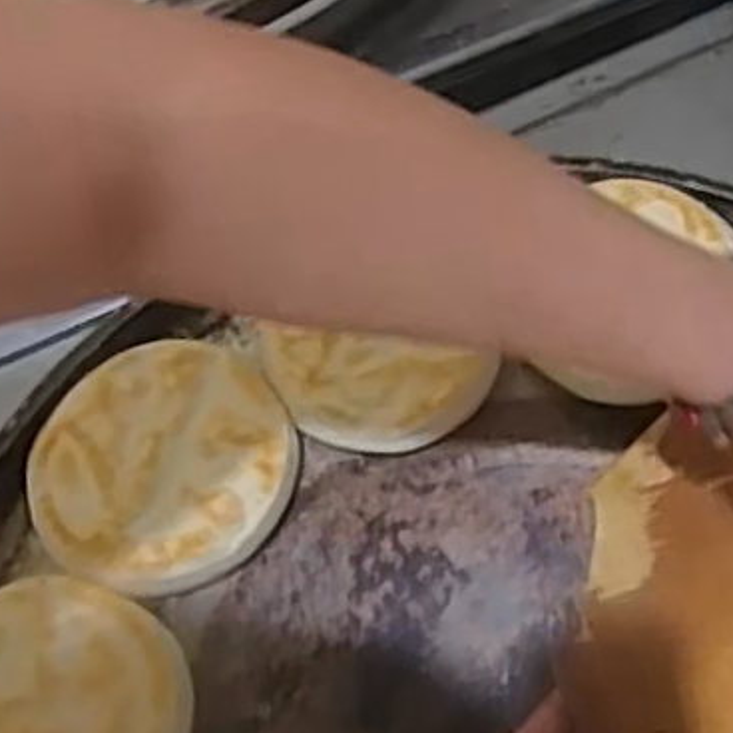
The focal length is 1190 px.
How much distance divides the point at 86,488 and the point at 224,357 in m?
0.085

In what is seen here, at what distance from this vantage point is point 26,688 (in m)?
0.508

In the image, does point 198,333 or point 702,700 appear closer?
point 702,700

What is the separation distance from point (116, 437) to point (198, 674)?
0.110m

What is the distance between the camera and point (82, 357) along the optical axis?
57.4 cm

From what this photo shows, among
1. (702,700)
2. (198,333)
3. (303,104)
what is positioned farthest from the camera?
(198,333)

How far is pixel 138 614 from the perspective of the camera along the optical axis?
1.717ft

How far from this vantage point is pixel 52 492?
0.543 m

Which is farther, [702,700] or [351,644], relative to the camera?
[351,644]

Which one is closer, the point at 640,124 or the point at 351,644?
the point at 351,644

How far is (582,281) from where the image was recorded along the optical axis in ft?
1.141

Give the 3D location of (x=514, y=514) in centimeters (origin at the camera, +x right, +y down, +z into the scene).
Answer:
(6.8, 6.8, 54.4)

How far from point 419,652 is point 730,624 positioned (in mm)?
136

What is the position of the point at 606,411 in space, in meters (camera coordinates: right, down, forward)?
(0.113, 0.021, 0.551)

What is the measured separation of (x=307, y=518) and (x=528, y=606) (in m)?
0.108

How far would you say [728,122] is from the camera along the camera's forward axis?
649 mm

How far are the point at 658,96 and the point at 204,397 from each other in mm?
310

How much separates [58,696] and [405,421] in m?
0.182

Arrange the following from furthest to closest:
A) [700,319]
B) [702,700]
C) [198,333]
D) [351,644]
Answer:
[198,333]
[351,644]
[702,700]
[700,319]

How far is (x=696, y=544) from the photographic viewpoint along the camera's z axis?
490mm

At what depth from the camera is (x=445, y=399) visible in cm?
53.7

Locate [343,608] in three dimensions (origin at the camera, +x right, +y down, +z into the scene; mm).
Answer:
(-9, 107, 537)

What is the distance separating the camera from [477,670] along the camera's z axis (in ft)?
1.705
